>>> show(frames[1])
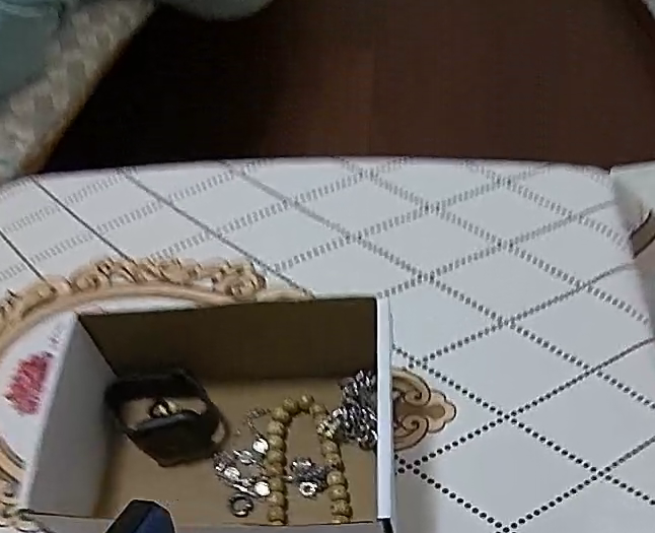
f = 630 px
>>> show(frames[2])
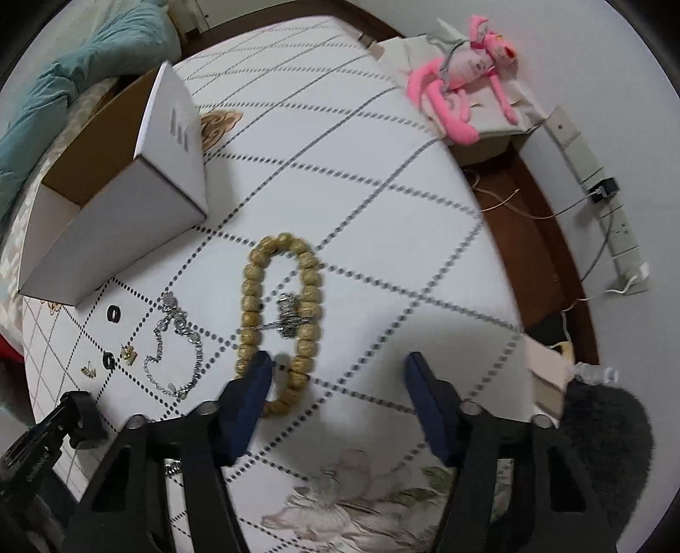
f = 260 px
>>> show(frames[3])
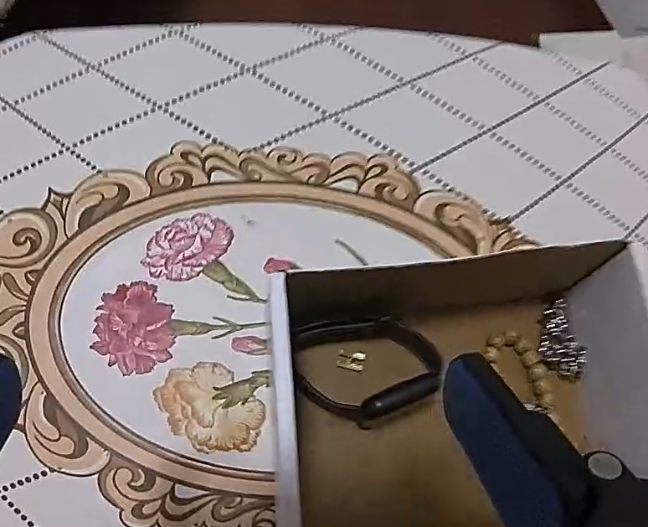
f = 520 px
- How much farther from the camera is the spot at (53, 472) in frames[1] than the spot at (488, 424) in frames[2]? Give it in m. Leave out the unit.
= 0.223
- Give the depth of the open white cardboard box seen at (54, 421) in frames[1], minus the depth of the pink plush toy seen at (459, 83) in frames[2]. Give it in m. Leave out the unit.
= -0.136
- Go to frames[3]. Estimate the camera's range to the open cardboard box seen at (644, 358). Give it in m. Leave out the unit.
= 0.211
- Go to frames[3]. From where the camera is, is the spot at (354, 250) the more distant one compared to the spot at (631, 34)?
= no
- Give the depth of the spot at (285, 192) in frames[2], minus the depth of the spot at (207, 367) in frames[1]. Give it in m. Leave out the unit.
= -0.214
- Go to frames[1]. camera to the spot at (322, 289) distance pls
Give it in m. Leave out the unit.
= 0.415
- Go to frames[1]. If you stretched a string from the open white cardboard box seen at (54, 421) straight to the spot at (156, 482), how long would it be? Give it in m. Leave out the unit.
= 0.072
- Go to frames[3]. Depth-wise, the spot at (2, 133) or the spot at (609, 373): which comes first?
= spot at (609, 373)
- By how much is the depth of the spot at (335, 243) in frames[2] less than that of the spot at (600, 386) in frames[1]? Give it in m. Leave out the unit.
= 0.200
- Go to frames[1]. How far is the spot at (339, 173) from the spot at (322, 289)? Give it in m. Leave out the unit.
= 0.119
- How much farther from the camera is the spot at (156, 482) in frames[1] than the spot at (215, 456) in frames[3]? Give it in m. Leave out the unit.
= 0.105
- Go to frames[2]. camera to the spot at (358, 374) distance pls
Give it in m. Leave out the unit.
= 0.125
